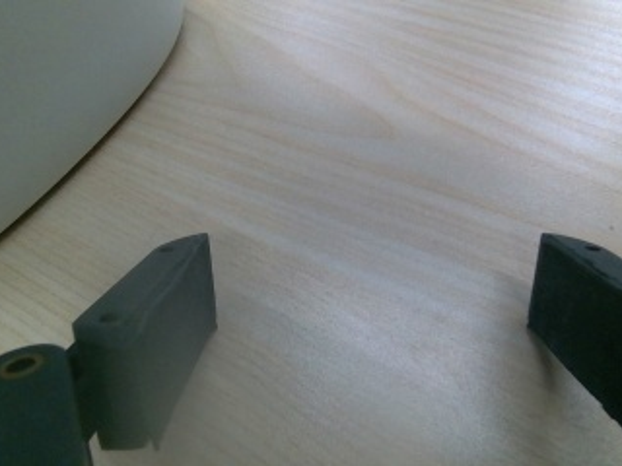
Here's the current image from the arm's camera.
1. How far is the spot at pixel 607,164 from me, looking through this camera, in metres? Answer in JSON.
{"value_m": 0.126}
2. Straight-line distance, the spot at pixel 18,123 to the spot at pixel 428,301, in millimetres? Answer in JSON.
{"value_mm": 117}
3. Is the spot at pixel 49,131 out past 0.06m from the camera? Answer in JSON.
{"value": true}
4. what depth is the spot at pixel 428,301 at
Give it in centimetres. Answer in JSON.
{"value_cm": 10.9}
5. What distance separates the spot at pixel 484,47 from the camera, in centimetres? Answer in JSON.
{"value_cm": 15.2}
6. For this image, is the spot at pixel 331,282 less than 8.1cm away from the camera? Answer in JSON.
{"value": false}
